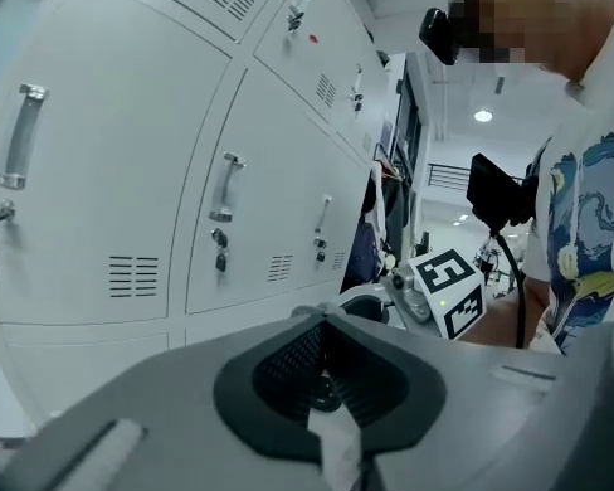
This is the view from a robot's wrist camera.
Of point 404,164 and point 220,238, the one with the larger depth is point 404,164.
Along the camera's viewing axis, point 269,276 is 0.432 metres out.
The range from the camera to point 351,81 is 0.438 metres.
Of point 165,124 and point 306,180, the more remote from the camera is point 306,180.
